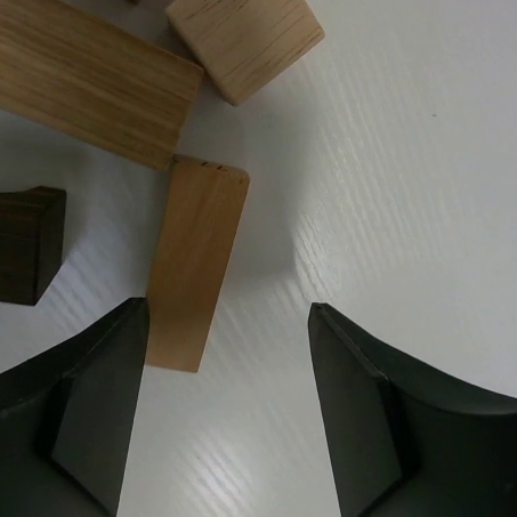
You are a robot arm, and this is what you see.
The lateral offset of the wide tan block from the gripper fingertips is four centimetres left.
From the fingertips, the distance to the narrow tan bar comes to two centimetres.
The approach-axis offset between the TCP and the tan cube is three centimetres.
